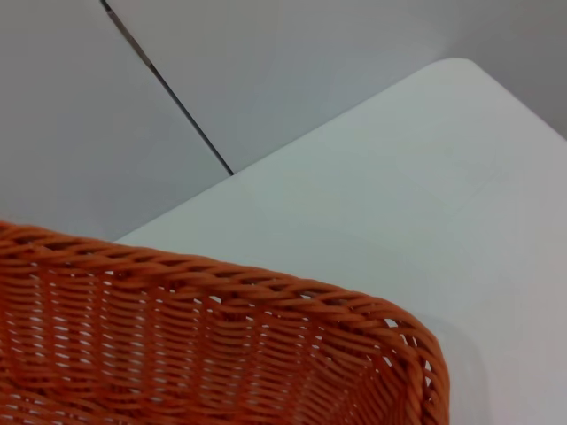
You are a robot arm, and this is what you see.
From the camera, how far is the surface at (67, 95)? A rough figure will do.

39 cm

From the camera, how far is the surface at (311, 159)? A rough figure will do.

44 cm

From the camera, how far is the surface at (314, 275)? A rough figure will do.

36 cm

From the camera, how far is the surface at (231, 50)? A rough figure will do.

40 cm

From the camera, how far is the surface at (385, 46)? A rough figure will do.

43 cm

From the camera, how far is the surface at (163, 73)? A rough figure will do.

40 cm

